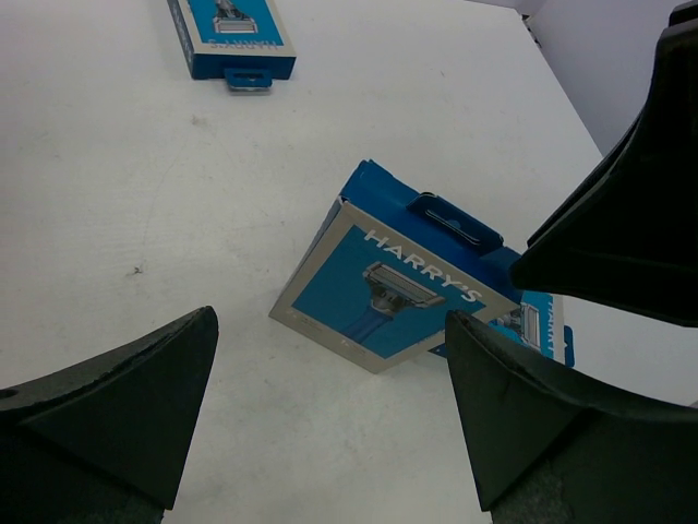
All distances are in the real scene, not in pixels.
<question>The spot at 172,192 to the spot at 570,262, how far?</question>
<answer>Approximately 335mm</answer>
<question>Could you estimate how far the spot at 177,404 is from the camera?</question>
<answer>Approximately 113mm</answer>
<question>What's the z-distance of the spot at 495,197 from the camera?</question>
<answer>Approximately 551mm</answer>
